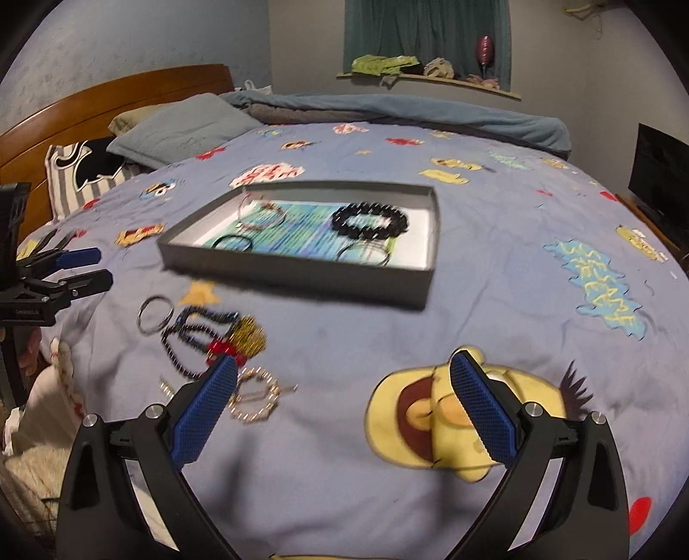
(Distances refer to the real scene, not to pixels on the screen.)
The distance separating the point at (191, 252) and the point at (401, 250) is roughly 0.208 metres.
The distance of the point at (192, 93) from the point at (347, 349) is about 1.782 metres.
Seen from the camera, the point at (519, 320) lies at a depth of 0.167 metres.
From where the picture was taken, the point at (192, 93) is about 1.122 metres away.
Of the point at (347, 349) and the point at (242, 461), the more remote from the camera is the point at (347, 349).
Of the point at (337, 284) and the point at (191, 252), the shallower in depth is the point at (337, 284).
Measured from the camera, the point at (401, 250) is 0.253 metres away.
